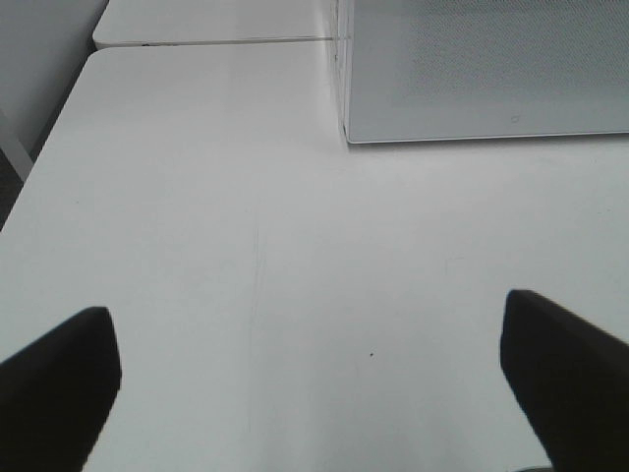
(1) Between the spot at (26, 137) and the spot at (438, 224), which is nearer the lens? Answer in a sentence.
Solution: The nearer to the camera, of the spot at (438, 224) and the spot at (26, 137), is the spot at (438, 224).
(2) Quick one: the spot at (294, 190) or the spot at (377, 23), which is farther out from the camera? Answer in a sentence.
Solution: Depth comparison of the spot at (377, 23) and the spot at (294, 190): the farther is the spot at (294, 190).
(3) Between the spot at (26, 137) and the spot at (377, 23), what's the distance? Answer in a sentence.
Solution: The straight-line distance between the spot at (26, 137) and the spot at (377, 23) is 452 mm.
